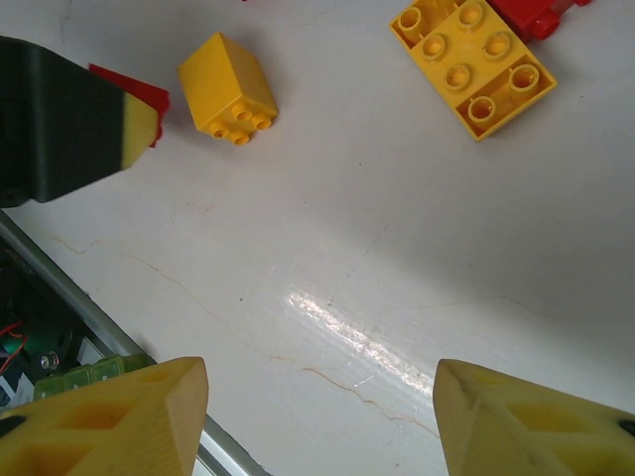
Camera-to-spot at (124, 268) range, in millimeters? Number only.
268
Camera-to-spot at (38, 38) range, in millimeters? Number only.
326
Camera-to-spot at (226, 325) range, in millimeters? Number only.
224
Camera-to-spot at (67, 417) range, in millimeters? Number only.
66
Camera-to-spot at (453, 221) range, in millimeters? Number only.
165
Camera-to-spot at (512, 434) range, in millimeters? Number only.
60
